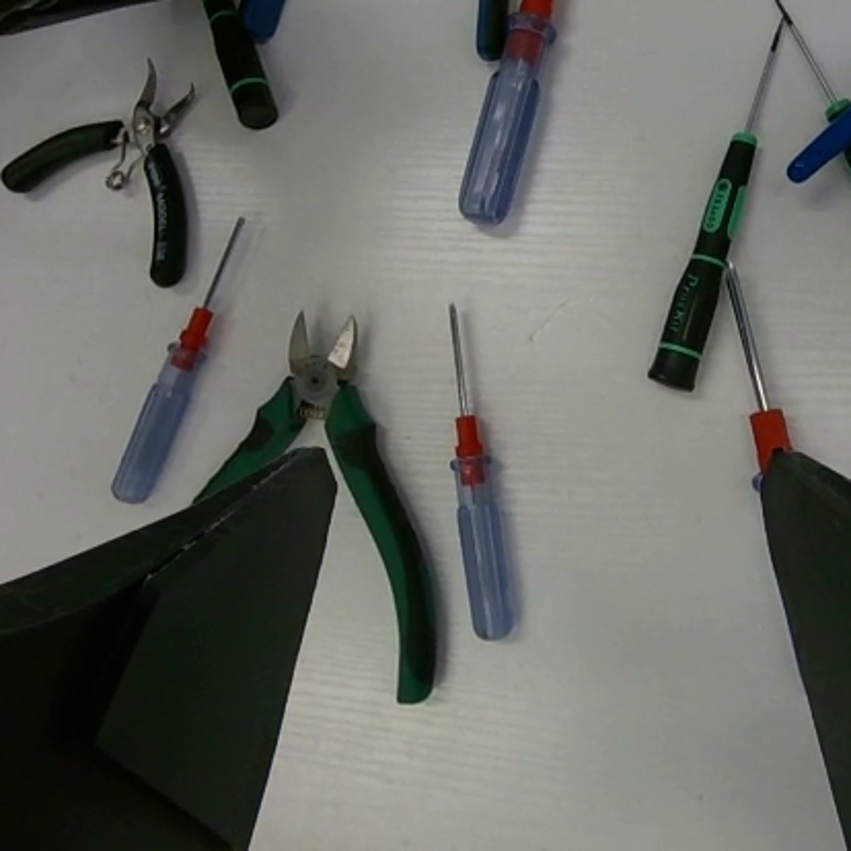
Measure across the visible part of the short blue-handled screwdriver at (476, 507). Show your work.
Real size: about 12.6 cm
Edges: (448, 307), (495, 637)
Size in the image = sqrt((495 - 448)^2 + (637 - 307)^2) = 333 px
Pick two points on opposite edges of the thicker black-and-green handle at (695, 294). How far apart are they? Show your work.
Real size: about 9.6 cm
Edges: (669, 384), (744, 134)
Size in the image = sqrt((744 - 669)^2 + (384 - 134)^2) = 261 px
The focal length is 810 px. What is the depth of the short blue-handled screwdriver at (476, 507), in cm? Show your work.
Distance = focal length * real size / size in the image = 810 * 12.6 / 333 = 30.6 cm
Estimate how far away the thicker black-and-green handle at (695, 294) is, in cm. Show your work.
Distance = focal length * real size / size in the image = 810 * 9.6 / 261 = 29.8 cm
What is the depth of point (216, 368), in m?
0.34
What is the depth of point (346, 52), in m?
0.34
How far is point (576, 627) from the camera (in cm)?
30.3
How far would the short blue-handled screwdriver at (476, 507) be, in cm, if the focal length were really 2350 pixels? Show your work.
Distance = focal length * real size / size in the image = 2350 * 12.6 / 333 = 88.9 cm
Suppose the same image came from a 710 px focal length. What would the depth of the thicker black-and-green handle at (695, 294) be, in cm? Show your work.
Distance = focal length * real size / size in the image = 710 * 9.6 / 261 = 26.1 cm
